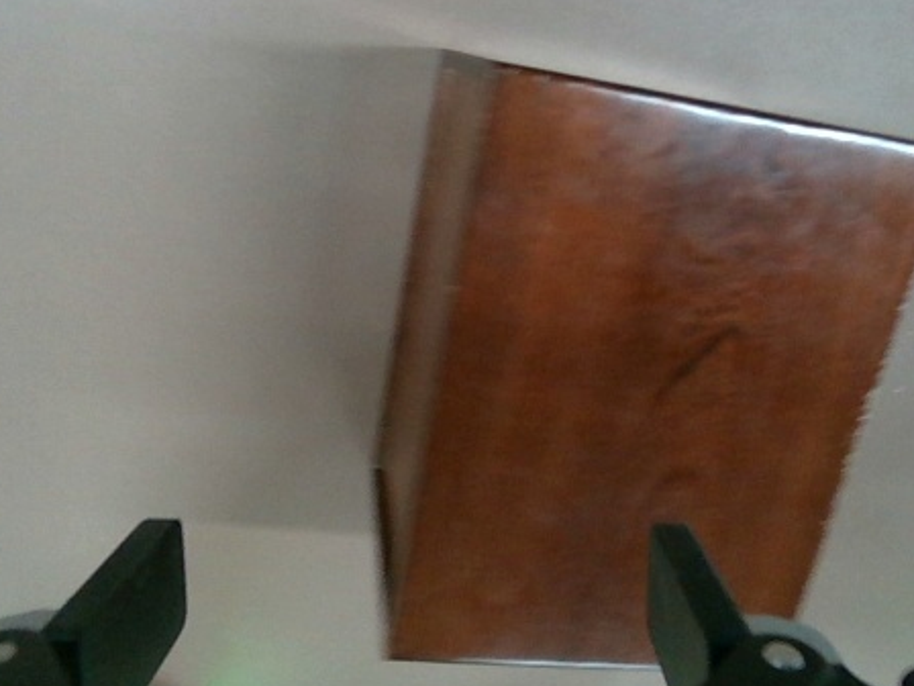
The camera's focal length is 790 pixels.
Tell me the sideways offset of the box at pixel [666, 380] relative to the end effector. [centimeters]

It comes to 12.1cm right.

Quick one: depth of the box? [centimeters]

Looks like 43.7cm.

